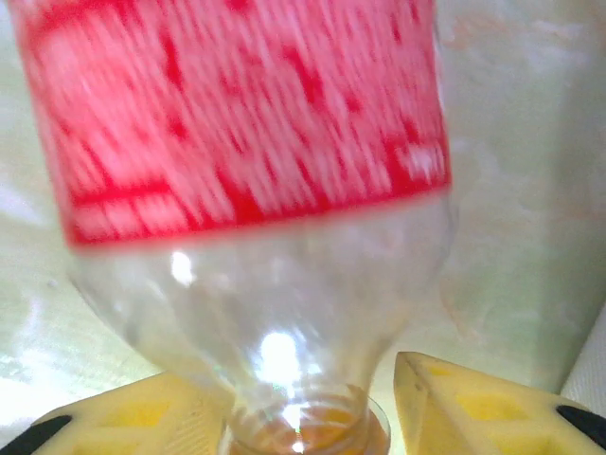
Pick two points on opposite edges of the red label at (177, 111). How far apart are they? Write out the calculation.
Real size ≈ 10.1 cm
Endpoints: (38, 123), (437, 90)
Apparent size = √((437 − 38)² + (123 − 90)²) = 400 px
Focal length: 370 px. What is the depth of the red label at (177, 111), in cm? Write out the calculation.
Depth = focal length × real size / apparent size = 370 × 10.1 / 400 = 9.3 cm
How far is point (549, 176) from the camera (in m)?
0.10
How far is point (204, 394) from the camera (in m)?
0.07
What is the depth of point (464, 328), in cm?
10.8
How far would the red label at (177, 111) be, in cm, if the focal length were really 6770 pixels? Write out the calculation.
Depth = focal length × real size / apparent size = 6770 × 10.1 / 400 = 170.9 cm
